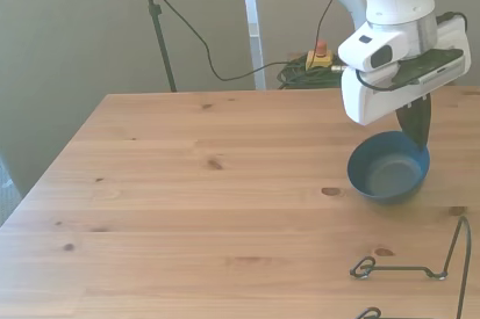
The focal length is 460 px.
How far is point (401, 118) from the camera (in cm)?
66.0
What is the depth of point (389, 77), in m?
0.597
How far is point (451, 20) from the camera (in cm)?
62.5
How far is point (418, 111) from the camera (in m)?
0.651
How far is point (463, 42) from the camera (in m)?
0.629
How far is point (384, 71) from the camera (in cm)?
57.3
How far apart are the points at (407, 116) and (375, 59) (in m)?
0.126
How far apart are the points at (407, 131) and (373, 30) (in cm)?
17.4
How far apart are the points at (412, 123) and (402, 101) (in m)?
0.049
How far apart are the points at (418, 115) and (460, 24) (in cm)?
13.8
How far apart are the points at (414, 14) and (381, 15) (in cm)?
3.8
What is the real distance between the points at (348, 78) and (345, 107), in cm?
4.5
